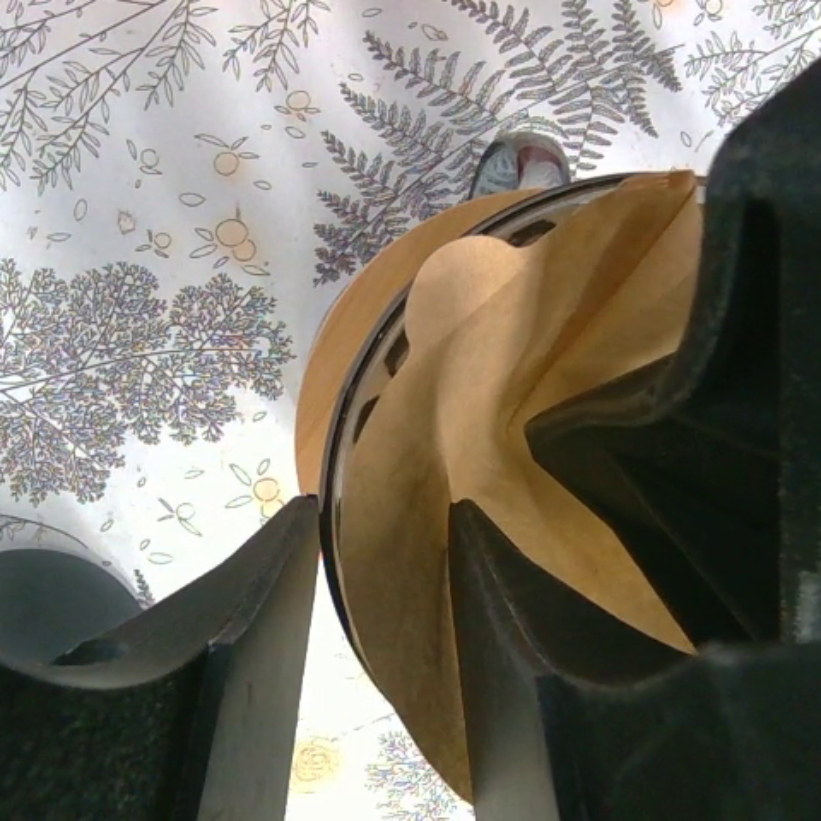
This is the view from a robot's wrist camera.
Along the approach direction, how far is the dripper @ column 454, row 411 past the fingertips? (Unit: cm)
That'd be 0.6 cm.

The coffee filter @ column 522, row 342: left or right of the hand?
Hmm, right.

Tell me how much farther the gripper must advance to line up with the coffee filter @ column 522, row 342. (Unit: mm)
Close to 12 mm.

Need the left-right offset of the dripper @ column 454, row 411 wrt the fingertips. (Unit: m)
Around 0.013 m to the right.

